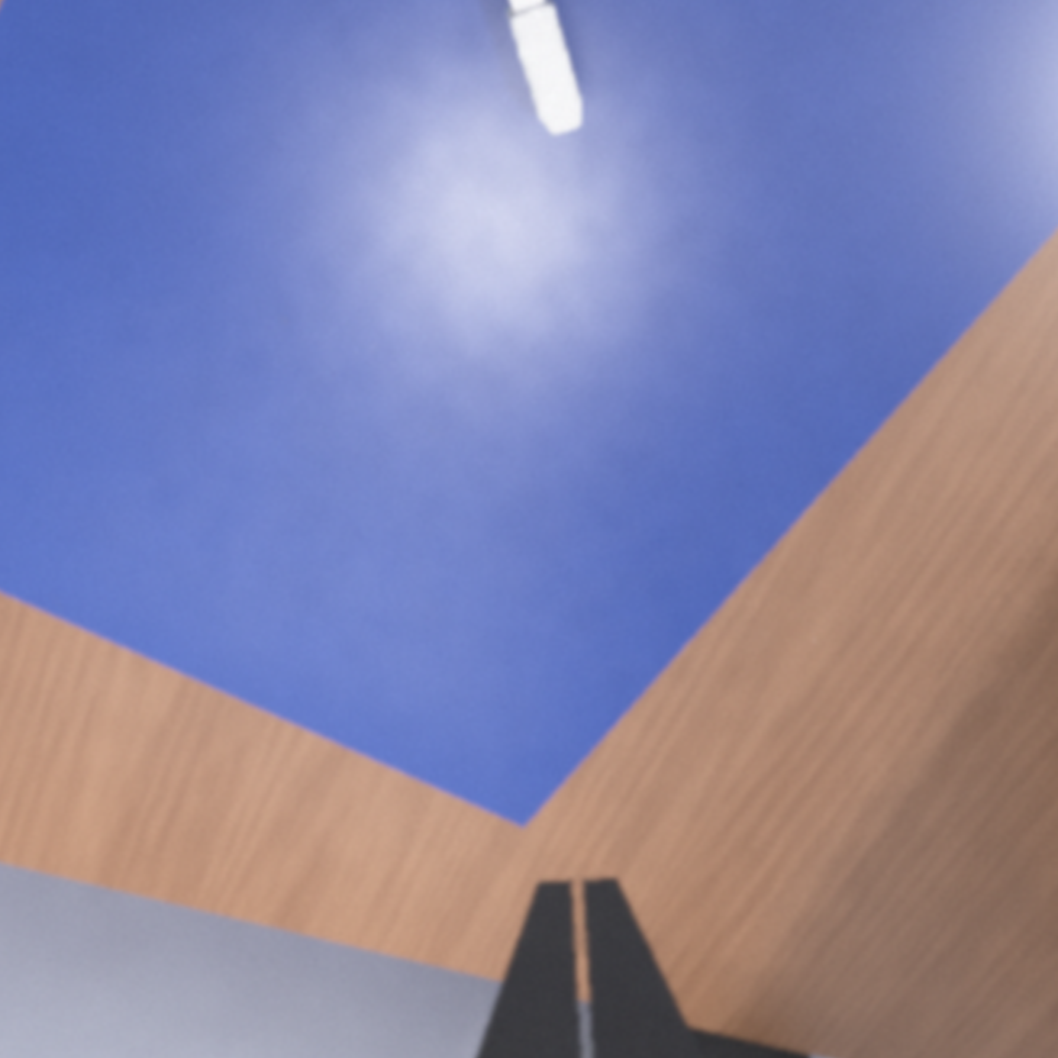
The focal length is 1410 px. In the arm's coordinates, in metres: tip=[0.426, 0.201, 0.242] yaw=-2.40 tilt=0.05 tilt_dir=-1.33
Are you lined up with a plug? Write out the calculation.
Plug: at (540, 46)
Where the gripper would land: (502, 42)
Gap right in the image ≈ 0.011 m
Gap up in the image ≈ 0.001 m
Image right, in the arm's axes = (cos(yaw), sin(yaw)) = (cos(-2.40), sin(-2.40)) = (-0.737, -0.675)
Image up, in the arm's axes = (-sin(yaw), cos(yaw)) = (0.675, -0.737)
Move = gap right × image right + gap up × image up = 0.011 × (-0.737, -0.675) + 0.001 × (0.675, -0.737) = (-0.007, -0.008) m
Target = tip + move = (0.426, 0.201) + (-0.007, -0.008) = (0.419, 0.193) m
Distance to move = √((-0.007)² + (-0.008)²) = 0.011 m
Lined up (within 0.02 m)? 0.011 < 0.02, so yes
